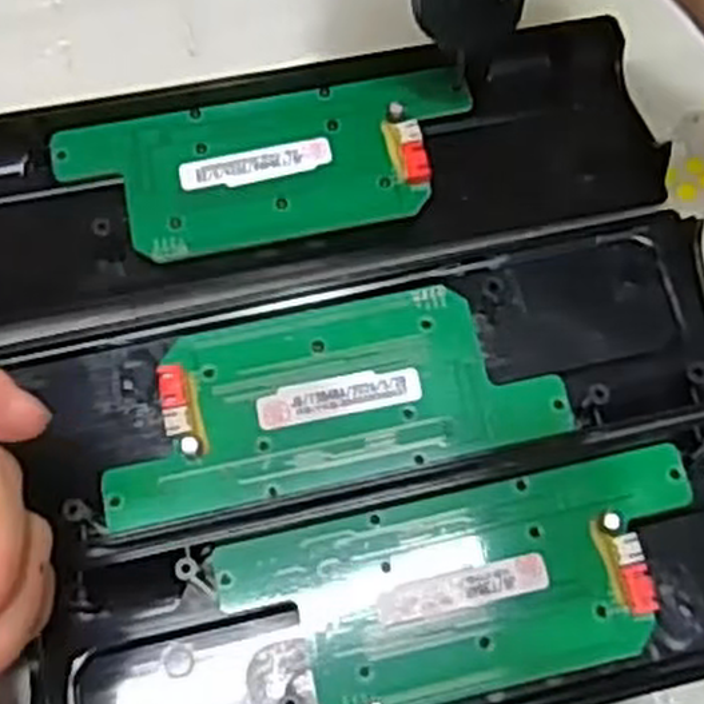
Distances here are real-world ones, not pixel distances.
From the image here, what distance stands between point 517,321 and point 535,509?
6.1 cm

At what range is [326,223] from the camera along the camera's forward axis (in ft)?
1.077

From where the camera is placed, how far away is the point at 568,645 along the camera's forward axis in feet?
0.950

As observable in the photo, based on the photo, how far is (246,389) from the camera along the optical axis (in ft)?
1.021

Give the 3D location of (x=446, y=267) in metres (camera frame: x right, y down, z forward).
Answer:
(0.031, -0.027, 0.329)

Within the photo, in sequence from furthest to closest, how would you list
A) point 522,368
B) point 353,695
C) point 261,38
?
1. point 261,38
2. point 522,368
3. point 353,695

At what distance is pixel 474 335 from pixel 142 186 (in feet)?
0.383

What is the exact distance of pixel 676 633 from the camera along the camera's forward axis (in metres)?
0.295

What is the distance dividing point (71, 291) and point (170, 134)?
6.2 cm

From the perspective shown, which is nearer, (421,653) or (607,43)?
(421,653)

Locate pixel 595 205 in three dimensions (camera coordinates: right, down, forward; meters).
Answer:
(0.081, -0.049, 0.337)

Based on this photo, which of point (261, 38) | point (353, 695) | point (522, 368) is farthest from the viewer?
point (261, 38)

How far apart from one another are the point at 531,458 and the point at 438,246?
7.5cm

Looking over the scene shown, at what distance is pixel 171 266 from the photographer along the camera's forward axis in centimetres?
32.3

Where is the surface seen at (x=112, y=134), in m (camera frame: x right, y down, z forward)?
(-0.079, -0.072, 0.337)

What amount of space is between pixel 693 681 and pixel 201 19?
10.63 inches

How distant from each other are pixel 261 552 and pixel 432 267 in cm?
10.3

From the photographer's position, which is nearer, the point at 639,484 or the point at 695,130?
the point at 639,484

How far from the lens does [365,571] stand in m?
0.295

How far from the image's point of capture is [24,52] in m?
0.359

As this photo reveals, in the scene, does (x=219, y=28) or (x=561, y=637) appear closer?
(x=561, y=637)

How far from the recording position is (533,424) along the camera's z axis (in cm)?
30.9

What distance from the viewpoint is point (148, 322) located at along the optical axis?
1.062 feet
